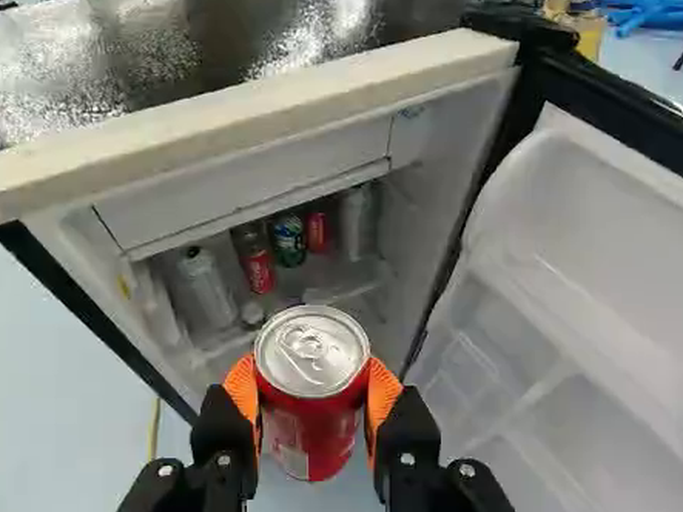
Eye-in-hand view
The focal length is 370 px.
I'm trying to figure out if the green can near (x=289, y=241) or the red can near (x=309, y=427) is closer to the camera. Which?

Going with the red can.

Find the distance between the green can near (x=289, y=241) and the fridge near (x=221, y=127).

Looks like 38.4 cm.

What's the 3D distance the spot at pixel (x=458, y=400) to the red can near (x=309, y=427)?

My estimate is 43.0 cm.

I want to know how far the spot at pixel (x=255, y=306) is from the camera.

The spot at pixel (x=255, y=306) sits about 65.7 cm away.

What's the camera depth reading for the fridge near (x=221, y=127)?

That's 26.6 cm.

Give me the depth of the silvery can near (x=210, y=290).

About 53.6 cm.

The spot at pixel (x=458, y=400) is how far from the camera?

52.8 cm from the camera.

